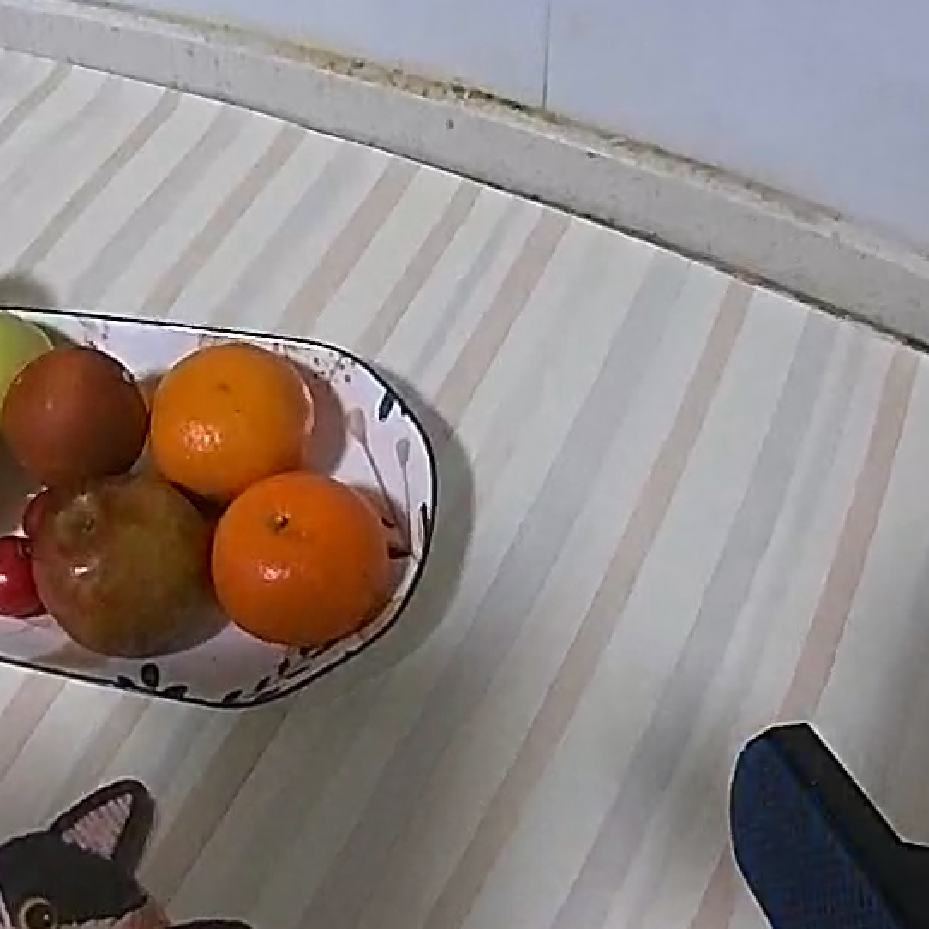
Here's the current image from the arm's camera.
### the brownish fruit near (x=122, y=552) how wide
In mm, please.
60 mm

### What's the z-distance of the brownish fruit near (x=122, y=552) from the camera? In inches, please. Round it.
14 in

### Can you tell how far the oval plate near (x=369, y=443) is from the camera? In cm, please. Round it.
41 cm

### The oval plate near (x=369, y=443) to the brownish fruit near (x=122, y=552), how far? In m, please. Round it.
0.11 m

